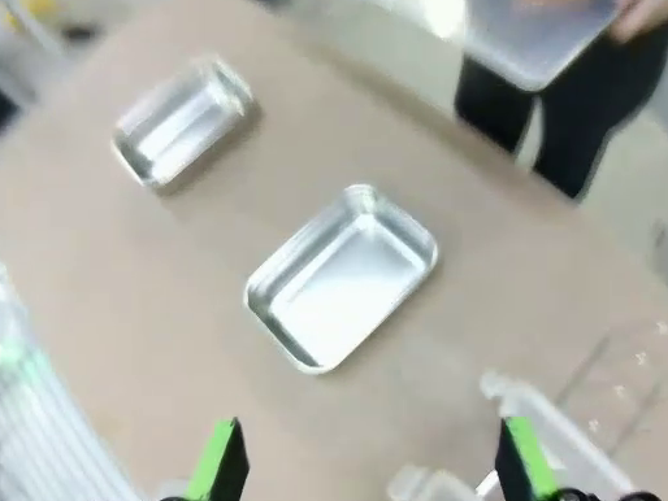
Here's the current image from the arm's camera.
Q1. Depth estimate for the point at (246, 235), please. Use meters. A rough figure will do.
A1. 0.56 m

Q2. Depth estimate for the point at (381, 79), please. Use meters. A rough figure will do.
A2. 0.60 m

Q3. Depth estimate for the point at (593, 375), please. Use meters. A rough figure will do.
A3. 0.43 m

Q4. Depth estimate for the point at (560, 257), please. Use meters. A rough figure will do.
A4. 0.48 m

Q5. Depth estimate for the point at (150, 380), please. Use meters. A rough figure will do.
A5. 0.52 m

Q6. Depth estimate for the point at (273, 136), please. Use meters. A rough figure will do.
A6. 0.60 m

